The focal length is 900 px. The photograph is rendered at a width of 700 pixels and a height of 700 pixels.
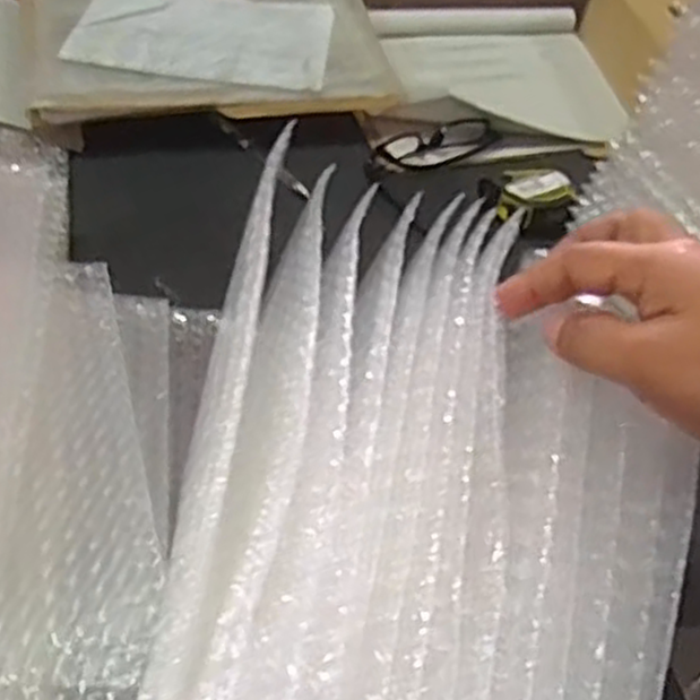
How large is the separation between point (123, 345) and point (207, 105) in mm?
263

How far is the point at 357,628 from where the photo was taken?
0.791 feet

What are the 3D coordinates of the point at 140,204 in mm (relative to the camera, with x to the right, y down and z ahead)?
(-157, -109, 666)

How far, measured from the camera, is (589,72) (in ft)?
2.90

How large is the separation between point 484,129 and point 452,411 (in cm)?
50.3

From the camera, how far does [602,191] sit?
57.3cm

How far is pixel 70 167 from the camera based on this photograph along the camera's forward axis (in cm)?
68.3

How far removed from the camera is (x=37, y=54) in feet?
2.35

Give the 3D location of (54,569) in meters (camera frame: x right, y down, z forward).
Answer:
(-0.136, 0.101, 0.413)

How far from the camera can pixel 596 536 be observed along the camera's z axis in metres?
0.29

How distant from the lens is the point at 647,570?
0.29 metres

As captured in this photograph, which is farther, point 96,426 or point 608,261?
point 96,426

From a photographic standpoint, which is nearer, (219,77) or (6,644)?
(6,644)

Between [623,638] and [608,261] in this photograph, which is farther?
[608,261]

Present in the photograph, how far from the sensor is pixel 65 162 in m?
0.69

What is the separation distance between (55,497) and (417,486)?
230 mm

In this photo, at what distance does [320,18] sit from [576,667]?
26.47 inches

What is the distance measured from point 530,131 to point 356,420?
54.1 centimetres

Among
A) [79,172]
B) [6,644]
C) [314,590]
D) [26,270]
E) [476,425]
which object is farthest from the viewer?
[79,172]

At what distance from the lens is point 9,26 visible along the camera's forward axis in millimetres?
755

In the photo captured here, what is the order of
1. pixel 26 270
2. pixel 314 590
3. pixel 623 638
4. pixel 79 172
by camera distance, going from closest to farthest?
pixel 314 590
pixel 623 638
pixel 26 270
pixel 79 172

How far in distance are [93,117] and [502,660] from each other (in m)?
0.56

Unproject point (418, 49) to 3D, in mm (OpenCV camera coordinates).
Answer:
(67, -290, 863)
